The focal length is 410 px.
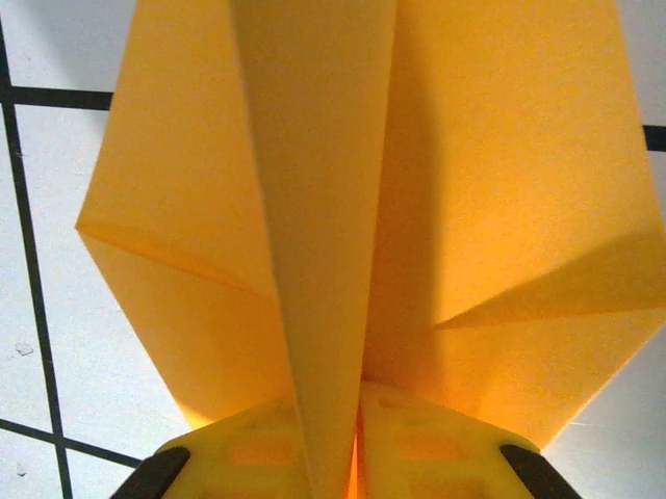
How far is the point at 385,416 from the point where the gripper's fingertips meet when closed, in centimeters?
2.1

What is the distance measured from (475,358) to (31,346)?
0.397 feet

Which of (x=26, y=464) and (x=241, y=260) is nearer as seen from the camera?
(x=241, y=260)

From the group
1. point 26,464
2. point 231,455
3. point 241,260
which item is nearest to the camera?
point 231,455

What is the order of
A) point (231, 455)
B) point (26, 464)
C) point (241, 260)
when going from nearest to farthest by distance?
point (231, 455) < point (241, 260) < point (26, 464)

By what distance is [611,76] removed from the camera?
65 mm

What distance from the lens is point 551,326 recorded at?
0.077m

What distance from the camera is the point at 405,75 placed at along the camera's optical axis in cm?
7.1

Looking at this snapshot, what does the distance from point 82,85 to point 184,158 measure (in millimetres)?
33

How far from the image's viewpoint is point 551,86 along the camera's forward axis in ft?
0.220

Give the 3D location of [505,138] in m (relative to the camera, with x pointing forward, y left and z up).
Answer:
(0.071, -0.030, 0.020)

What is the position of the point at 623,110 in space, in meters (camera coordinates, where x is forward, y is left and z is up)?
(0.066, -0.047, 0.023)

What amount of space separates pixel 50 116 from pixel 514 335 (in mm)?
113

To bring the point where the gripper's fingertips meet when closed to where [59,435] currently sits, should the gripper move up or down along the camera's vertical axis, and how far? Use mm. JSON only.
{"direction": "down", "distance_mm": 21}

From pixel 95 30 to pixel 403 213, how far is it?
2.97 inches

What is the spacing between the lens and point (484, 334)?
0.080 m

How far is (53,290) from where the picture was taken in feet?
0.359

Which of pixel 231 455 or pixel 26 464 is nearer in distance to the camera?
pixel 231 455

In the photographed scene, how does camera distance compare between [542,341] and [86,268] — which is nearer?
[542,341]

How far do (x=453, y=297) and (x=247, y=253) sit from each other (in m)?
0.042

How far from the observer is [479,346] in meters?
0.081

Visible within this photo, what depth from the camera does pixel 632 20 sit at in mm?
63

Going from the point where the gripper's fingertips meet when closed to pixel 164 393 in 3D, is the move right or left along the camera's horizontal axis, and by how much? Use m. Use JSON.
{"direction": "left", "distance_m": 0.047}

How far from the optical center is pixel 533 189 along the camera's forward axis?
2.85 inches

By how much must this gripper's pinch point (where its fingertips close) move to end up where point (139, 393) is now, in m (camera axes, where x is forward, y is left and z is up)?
(0.018, 0.055, -0.004)

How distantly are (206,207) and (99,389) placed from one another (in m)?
0.070

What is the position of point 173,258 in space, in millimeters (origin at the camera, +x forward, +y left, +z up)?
(87, 34, -1)
